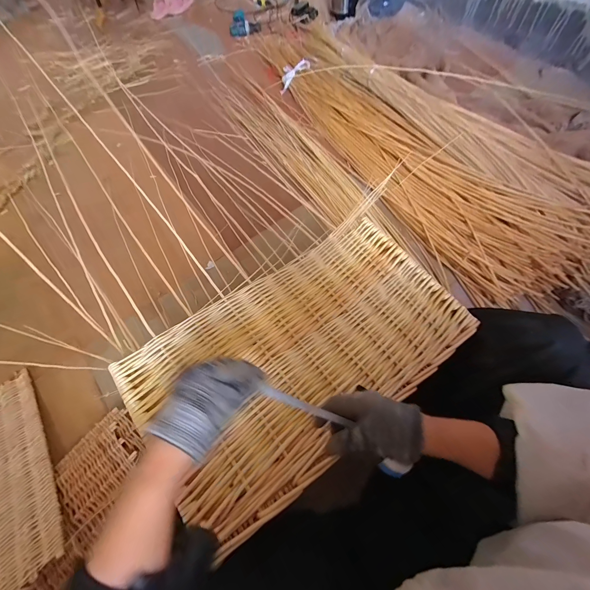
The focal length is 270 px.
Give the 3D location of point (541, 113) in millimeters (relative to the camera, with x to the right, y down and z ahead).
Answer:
(869, -641, 953)

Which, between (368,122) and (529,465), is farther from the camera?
(368,122)

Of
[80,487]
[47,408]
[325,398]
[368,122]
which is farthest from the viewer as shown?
[368,122]

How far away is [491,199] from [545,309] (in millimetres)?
368

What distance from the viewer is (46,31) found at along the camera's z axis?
4.922 feet

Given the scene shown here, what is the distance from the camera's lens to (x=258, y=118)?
3.847 ft

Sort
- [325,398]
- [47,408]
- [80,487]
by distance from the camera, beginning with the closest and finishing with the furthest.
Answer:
1. [325,398]
2. [80,487]
3. [47,408]

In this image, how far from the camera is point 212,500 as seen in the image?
361 mm

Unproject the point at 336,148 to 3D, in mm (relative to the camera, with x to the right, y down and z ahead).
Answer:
(166, -592, 1093)

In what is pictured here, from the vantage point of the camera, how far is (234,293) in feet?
1.70

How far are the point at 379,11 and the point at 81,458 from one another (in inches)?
82.73

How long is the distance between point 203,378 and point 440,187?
964mm

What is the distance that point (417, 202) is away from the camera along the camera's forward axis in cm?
92.6

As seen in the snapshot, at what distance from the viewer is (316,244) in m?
0.58

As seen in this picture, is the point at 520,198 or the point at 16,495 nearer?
the point at 16,495

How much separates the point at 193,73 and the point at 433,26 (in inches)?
44.57

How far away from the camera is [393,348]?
0.48 metres

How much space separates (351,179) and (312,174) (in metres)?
0.15

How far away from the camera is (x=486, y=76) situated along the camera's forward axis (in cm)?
113.3

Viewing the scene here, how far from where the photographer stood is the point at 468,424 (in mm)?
300

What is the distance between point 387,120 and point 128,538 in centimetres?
129.8

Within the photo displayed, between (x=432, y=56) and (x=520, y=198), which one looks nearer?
(x=520, y=198)

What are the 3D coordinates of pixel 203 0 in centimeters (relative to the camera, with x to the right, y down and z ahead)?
(-50.6, -163.4, 149.8)
